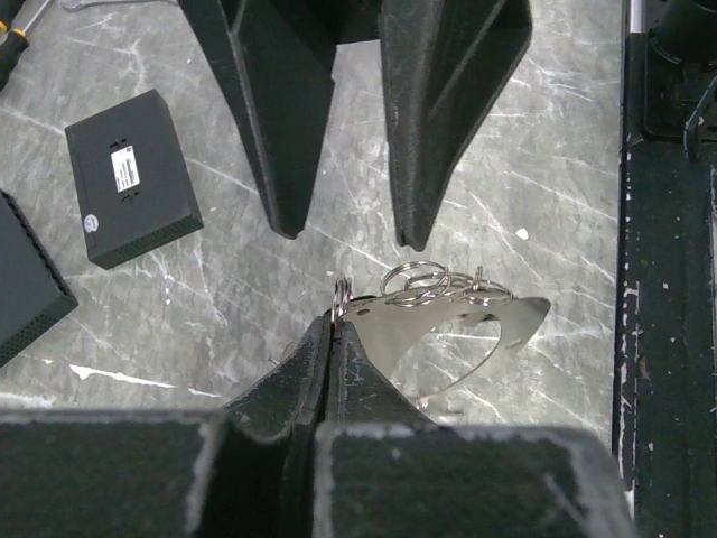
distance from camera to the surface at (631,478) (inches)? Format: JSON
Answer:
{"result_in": 12.6}
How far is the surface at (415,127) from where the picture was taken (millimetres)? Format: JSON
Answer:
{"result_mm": 123}
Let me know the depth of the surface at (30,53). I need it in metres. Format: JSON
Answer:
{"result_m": 0.563}
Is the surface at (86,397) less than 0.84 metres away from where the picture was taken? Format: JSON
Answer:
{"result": true}
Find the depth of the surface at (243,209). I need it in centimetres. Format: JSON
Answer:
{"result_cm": 44.2}
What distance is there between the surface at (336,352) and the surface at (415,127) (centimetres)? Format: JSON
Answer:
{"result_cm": 6.0}
